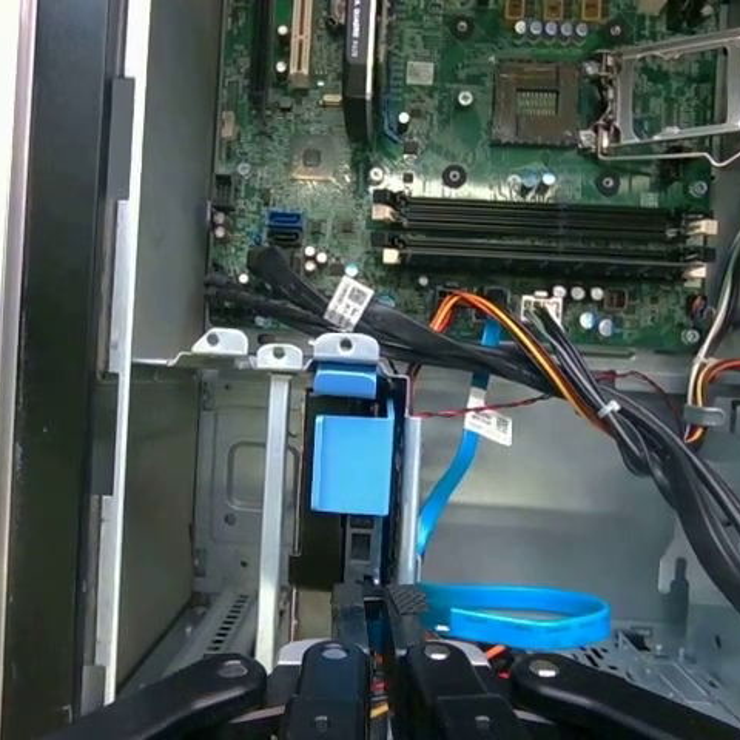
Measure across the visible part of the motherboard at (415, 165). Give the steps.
Actual span ≈ 24.3 cm
Endpoints: (216, 158), (711, 177)
Span in pixels = √((711 − 216)² + (177 − 158)²) = 495 px
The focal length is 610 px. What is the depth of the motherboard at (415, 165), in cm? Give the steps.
Distance from the camera = focal length × actual span ÷ span in pixels = 610 × 24.3 ÷ 495 = 29.9 cm
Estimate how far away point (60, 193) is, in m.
0.151
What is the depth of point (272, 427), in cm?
16.7
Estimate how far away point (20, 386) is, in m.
0.152
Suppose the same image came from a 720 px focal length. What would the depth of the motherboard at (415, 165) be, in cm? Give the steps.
Distance from the camera = focal length × actual span ÷ span in pixels = 720 × 24.3 ÷ 495 = 35.3 cm
